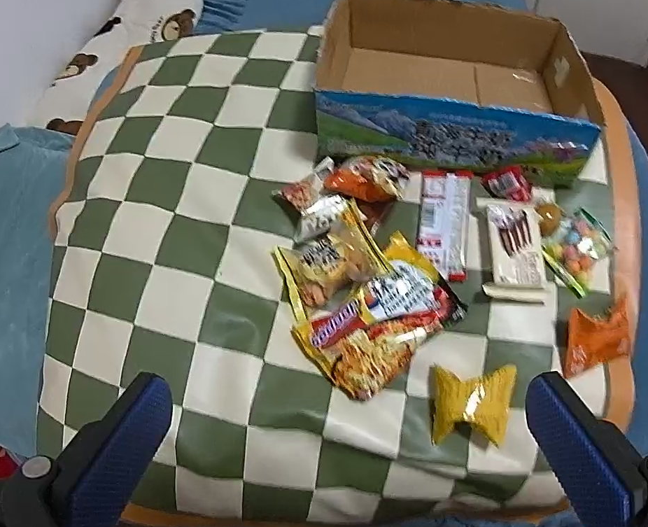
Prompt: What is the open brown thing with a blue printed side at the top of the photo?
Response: A cardboard box

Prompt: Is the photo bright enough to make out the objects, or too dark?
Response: Bright enough

Prompt: distance the empty box at column 451, row 82 and the point at column 341, row 248
Write numbers in words.
Response: Thirty-three centimetres.

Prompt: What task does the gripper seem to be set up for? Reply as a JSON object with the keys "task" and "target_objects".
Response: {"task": "picking up packaged snacks, perhaps to put them in the cardboard box", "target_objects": "wrapped snacks"}

Prompt: How far off is the checked mat at column 178, row 222 from the point at column 583, row 270? Write numbers in words.
Response: Forty-seven centimetres.

Prompt: what is distance of the empty box at column 451, row 82 to the camera
Write numbers in words.
Response: Fifty-seven centimetres.

